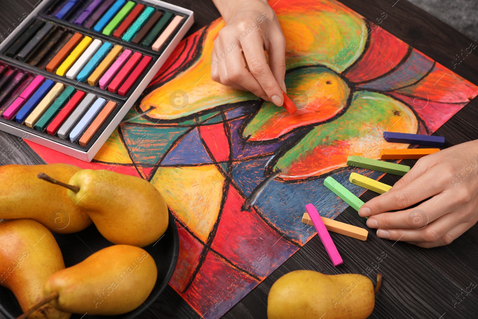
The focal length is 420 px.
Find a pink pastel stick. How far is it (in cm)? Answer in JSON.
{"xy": [324, 235], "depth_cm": 39.0}
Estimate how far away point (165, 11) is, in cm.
51.6
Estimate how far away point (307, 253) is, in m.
0.390
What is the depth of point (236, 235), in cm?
39.8
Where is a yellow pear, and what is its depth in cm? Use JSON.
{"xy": [105, 282], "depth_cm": 31.3}
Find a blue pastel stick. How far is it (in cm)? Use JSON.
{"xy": [414, 139], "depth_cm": 43.8}
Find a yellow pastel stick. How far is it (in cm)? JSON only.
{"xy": [339, 227], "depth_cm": 39.3}
